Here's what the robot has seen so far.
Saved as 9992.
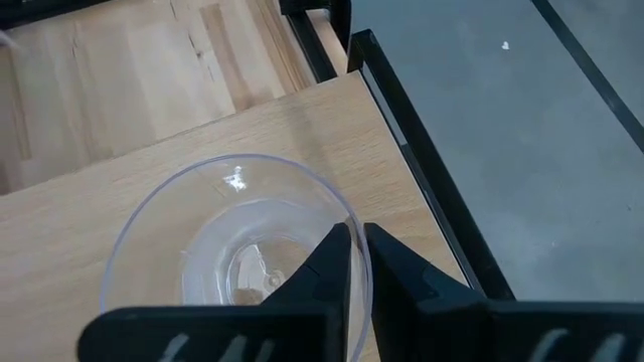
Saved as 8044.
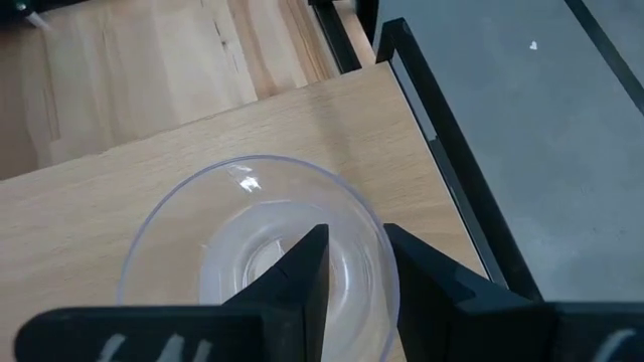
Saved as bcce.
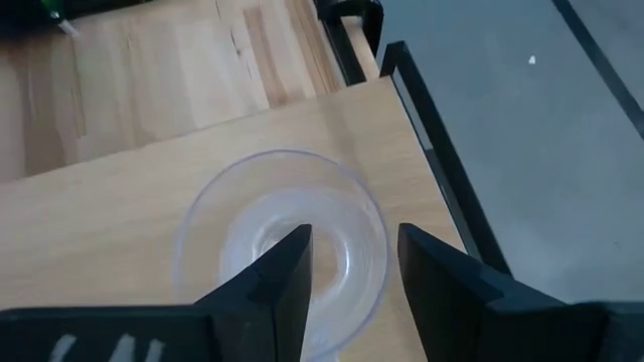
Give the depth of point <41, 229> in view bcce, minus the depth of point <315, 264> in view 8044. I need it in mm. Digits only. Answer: 115
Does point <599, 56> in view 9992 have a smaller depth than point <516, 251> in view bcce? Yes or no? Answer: no
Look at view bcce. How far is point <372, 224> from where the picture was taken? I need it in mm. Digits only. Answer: 190
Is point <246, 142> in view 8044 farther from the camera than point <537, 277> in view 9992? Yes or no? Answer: no
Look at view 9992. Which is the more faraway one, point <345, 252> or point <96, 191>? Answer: point <96, 191>
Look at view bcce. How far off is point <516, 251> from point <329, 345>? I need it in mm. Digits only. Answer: 1119
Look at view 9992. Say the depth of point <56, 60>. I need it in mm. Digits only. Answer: 359
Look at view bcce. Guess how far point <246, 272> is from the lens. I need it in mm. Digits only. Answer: 70
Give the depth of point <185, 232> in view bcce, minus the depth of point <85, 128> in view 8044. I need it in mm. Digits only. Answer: -149
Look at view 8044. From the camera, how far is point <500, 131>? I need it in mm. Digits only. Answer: 1173
